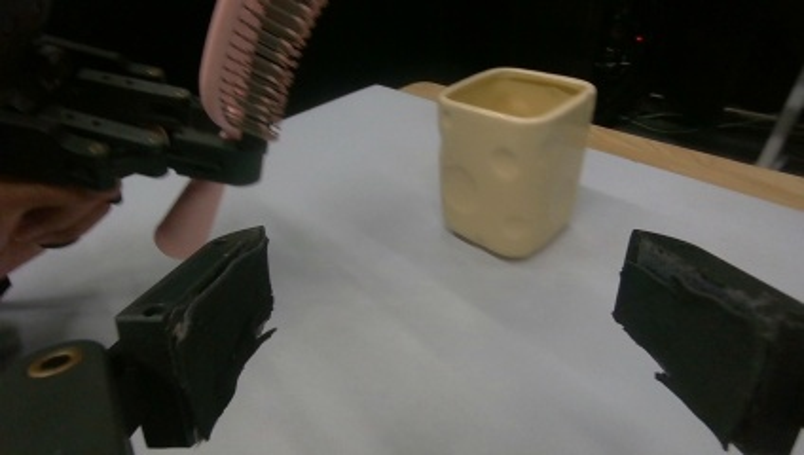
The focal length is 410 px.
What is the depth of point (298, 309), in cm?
28.2
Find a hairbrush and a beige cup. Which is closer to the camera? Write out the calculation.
Hairbrush: pixel (260, 29), depth ≈ 16.2 cm
Beige cup: pixel (543, 99), depth ≈ 29.8 cm
Compare the depths: 16.2 < 29.8
Closer to the camera: hairbrush
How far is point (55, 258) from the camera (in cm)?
35.7
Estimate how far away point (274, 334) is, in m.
0.266
